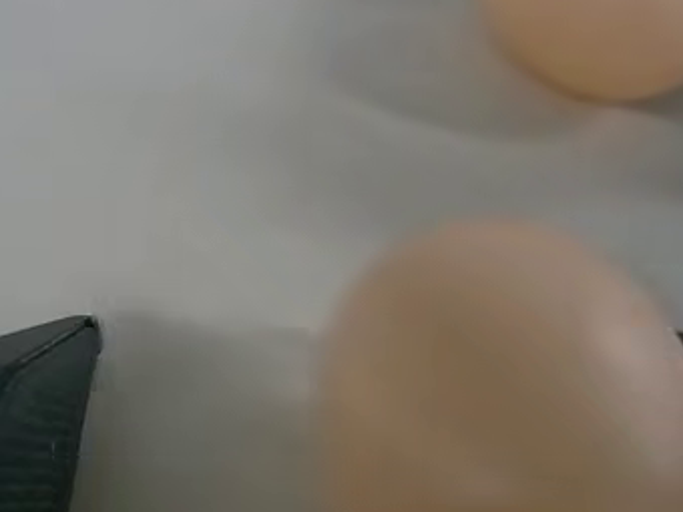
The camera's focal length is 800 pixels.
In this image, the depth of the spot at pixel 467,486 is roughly 6.9 cm.
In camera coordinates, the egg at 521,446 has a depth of 6.9 cm.
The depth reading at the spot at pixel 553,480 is 6.8 cm.
